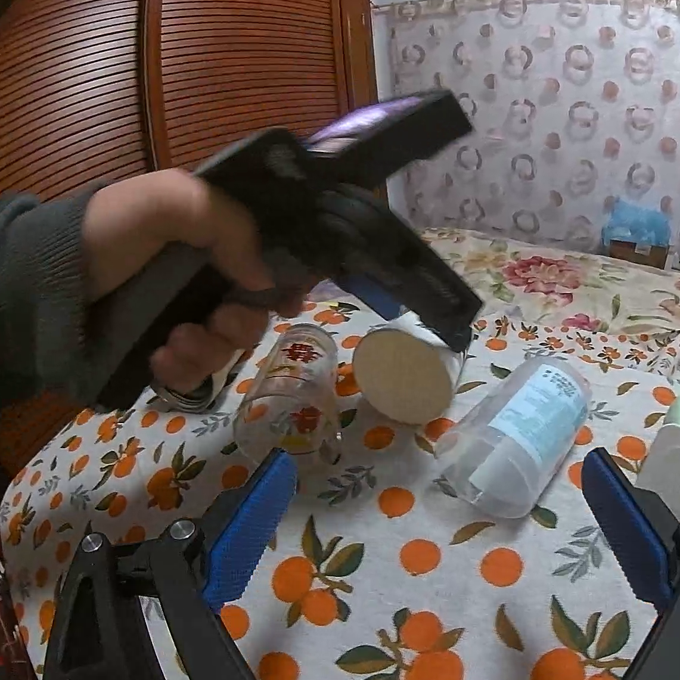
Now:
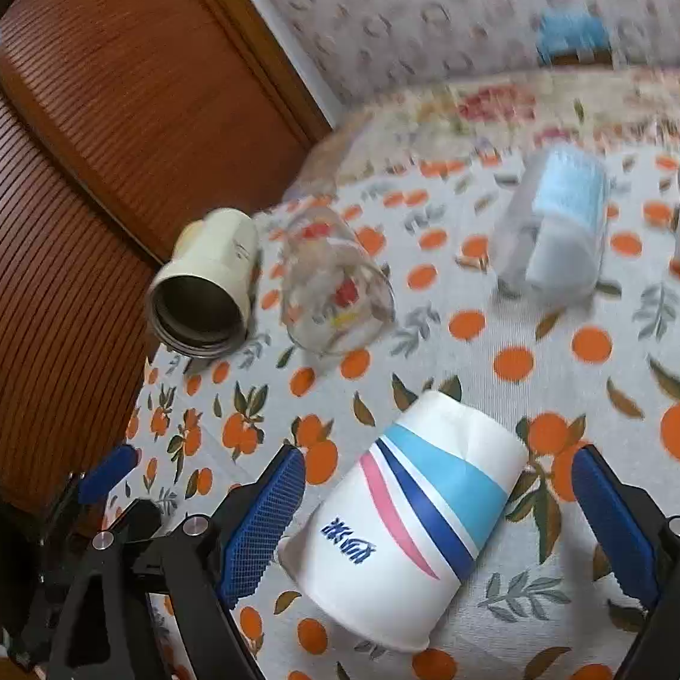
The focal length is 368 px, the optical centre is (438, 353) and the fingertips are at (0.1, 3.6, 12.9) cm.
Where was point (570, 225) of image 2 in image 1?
[522, 452]
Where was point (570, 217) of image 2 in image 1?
[524, 445]
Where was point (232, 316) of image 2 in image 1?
[208, 381]
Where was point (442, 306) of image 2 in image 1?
[382, 474]
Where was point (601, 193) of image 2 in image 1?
[573, 421]
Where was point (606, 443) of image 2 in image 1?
[473, 661]
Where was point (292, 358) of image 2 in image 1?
[236, 451]
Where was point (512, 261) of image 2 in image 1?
[462, 459]
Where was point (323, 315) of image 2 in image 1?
[280, 428]
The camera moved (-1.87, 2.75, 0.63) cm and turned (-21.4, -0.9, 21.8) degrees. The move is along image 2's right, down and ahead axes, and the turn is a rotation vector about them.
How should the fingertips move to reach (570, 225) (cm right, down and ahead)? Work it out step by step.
Match in image 1: (522, 452)
Lens distortion: too large to triangulate
Estimated depth ≈ 15.2 cm
Right of the camera ≈ 6.0 cm
Down from the camera ≈ -5.8 cm
From the fingertips = (right, down, depth) - fingertips = (6.0, -5.8, 15.2) - (0.1, 3.6, 12.9) = (5.9, -9.4, 2.3) cm
Would closing now pinch that exact spot? no
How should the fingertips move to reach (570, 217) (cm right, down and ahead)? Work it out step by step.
Match in image 1: (524, 445)
Lens distortion: too large to triangulate
Estimated depth ≈ 15.3 cm
Right of the camera ≈ 6.1 cm
Down from the camera ≈ -6.2 cm
From the fingertips = (right, down, depth) - fingertips = (6.1, -6.2, 15.3) - (0.1, 3.6, 12.9) = (6.0, -9.8, 2.4) cm
Would closing now pinch that exact spot? no
